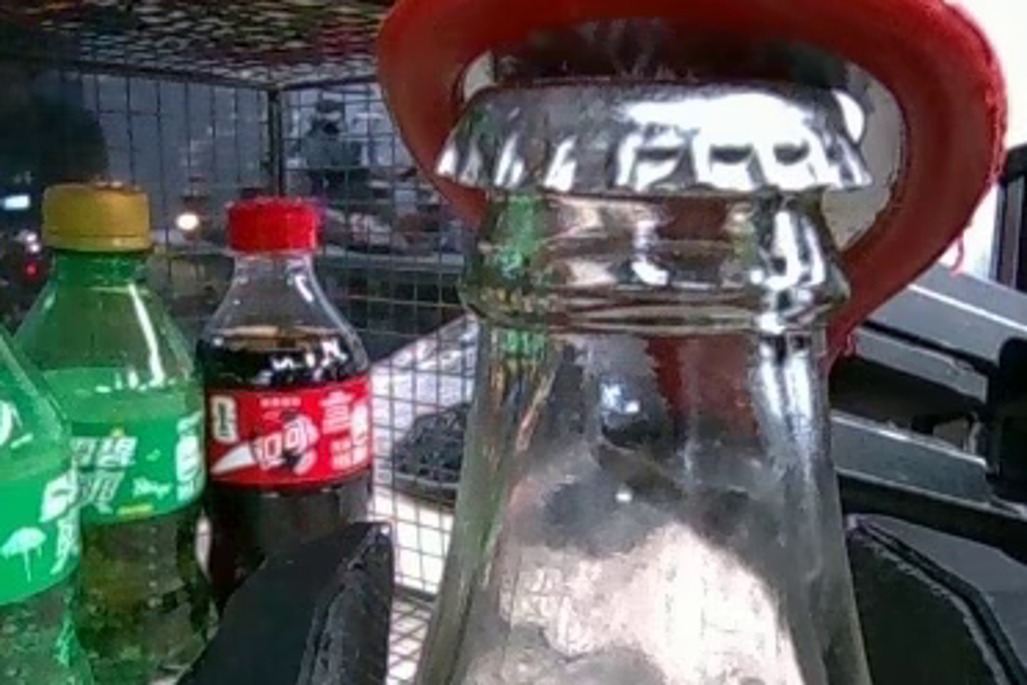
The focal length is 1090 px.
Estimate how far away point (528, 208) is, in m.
0.079
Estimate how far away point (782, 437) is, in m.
0.083
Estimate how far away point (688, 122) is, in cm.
7.1
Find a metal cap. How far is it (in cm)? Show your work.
Pixel: (561, 136)
Endpoints: (455, 132), (858, 147)
Span in the image = √((858 − 455)² + (147 − 132)²) = 403 px
Actual span ≈ 2.9 cm
Depth = focal length × actual span / span in the image = 1090 × 2.9 / 403 = 7.8 cm
